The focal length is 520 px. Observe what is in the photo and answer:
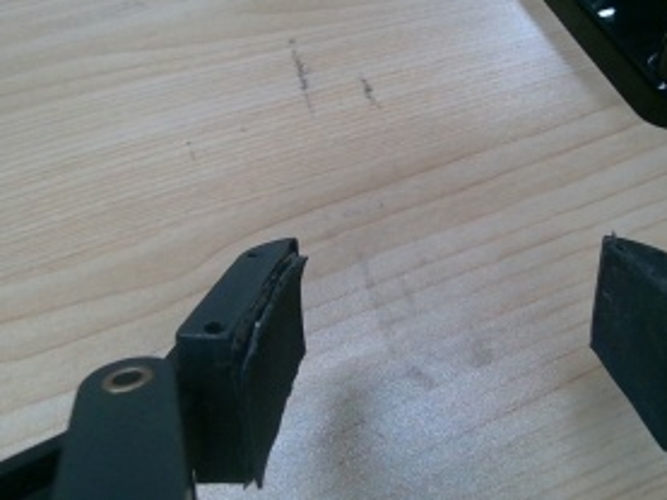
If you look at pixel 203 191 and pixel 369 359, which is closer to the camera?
pixel 369 359

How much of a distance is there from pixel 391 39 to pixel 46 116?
0.423ft

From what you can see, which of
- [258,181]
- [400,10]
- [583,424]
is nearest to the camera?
[583,424]

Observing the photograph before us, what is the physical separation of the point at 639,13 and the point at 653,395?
0.145 m

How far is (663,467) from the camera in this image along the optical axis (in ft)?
0.359

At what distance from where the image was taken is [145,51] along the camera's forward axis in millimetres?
212

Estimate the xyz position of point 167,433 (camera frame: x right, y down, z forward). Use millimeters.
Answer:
(-17, 20, 58)

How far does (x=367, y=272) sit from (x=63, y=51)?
161 mm

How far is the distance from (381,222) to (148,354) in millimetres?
74

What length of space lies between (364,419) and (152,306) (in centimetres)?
6.9

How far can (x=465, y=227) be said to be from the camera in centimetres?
14.9

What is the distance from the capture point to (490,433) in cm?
12.0

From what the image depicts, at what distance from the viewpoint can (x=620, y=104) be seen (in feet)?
0.532

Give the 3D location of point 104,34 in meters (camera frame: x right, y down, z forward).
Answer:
(-0.091, -0.087, 0.222)

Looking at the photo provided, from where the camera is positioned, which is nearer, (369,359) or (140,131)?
(369,359)

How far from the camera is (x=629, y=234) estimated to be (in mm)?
139

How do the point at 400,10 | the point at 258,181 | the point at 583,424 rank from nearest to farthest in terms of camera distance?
the point at 583,424 → the point at 258,181 → the point at 400,10

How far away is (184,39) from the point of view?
0.699 feet

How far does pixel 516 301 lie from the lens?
135 mm

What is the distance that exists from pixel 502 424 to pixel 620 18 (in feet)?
0.458

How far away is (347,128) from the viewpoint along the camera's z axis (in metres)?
0.176

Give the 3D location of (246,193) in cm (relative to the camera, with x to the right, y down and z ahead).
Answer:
(-2.7, -1.8, 16.9)
